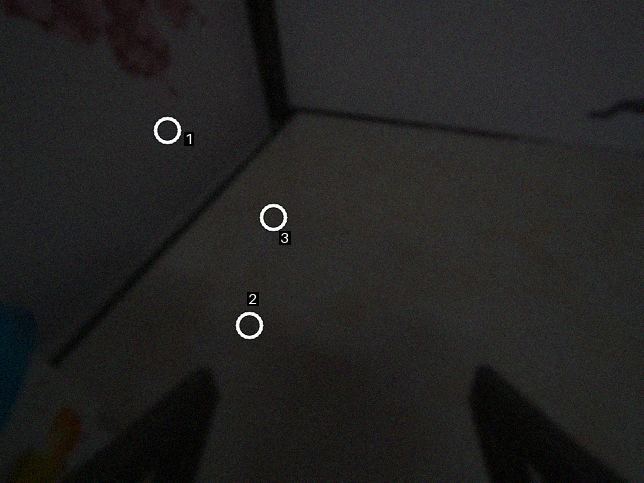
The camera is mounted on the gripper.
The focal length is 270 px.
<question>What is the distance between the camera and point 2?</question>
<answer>Looks like 19.8 cm.</answer>
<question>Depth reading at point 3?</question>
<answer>Depth: 27.0 cm.</answer>
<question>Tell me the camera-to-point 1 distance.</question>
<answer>Looks like 30.8 cm.</answer>
